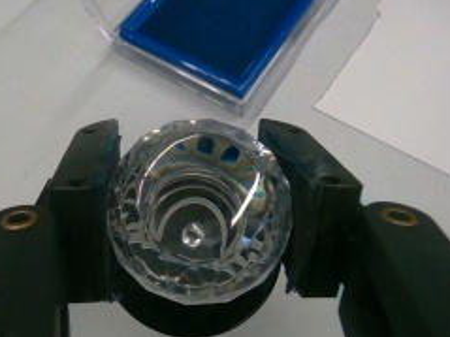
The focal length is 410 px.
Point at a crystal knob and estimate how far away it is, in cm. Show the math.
Pixel: (198, 219)
Opposite edges: (199, 121), (199, 304)
Apparent span = 304 - 121 = 183 px
True span ≈ 4.2 cm
Distance from the camera = focal length · true span / apparent span = 410 · 4.2 / 183 = 9.4 cm
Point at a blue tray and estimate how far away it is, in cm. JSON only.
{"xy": [213, 21], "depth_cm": 22.6}
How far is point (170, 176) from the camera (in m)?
0.097
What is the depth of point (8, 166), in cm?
22.0
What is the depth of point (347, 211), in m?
0.083
